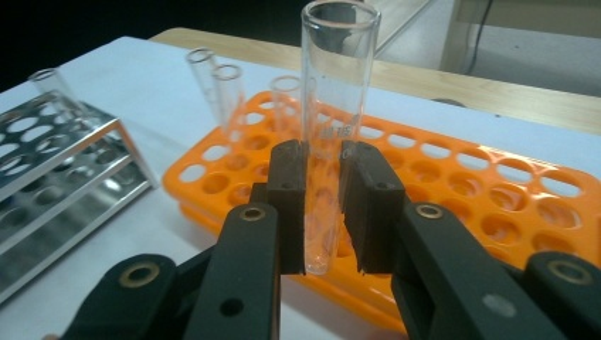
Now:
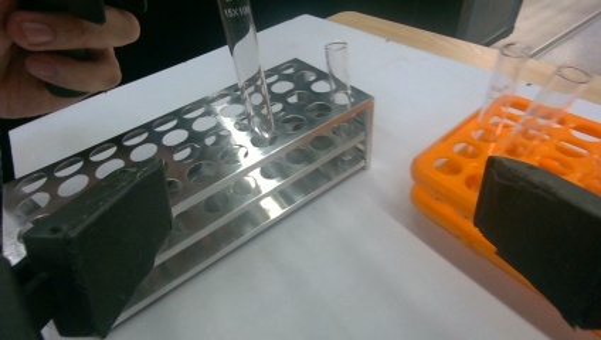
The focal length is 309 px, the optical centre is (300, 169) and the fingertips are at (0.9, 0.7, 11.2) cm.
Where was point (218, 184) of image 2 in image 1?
out of view
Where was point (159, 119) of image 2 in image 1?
out of view
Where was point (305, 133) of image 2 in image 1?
[28, 173]
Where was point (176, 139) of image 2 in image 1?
out of view
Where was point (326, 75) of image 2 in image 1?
[73, 105]
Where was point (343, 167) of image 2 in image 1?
[126, 193]
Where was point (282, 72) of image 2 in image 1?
[33, 109]
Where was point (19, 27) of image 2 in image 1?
out of view
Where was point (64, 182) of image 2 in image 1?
out of view
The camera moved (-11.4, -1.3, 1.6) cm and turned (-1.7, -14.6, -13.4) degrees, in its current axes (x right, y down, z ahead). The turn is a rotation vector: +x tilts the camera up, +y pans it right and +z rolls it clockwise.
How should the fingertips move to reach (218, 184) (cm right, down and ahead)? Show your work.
Match in image 1: out of view, so can't triangulate
Estimated depth ≈ 18.5 cm
Right of the camera = (x - centre x) * depth / focal length = (218 - 300) * 18.5 / 309 = -4.9 cm
Down from the camera = (y - centre y) * depth / focal length = (184 - 169) * 18.5 / 309 = 0.9 cm
From the fingertips = (right, down, depth) - fingertips = (-4.9, 0.9, 18.5) - (0.9, 0.7, 11.2) = (-5.8, 0.2, 7.3) cm
Would closing now pinch that exact spot? no
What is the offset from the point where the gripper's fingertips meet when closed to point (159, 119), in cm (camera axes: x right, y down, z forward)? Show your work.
Match in image 1: out of view, so can't triangulate
Estimated depth ≈ 24.1 cm
Right of the camera = (x - centre x) * depth / focal length = (159 - 300) * 24.1 / 309 = -11.0 cm
Down from the camera = (y - centre y) * depth / focal length = (119 - 169) * 24.1 / 309 = -3.9 cm
From the fingertips = (right, down, depth) - fingertips = (-11.0, -3.9, 24.1) - (0.9, 0.7, 11.2) = (-11.9, -4.6, 12.9) cm
Would closing now pinch that exact spot? no
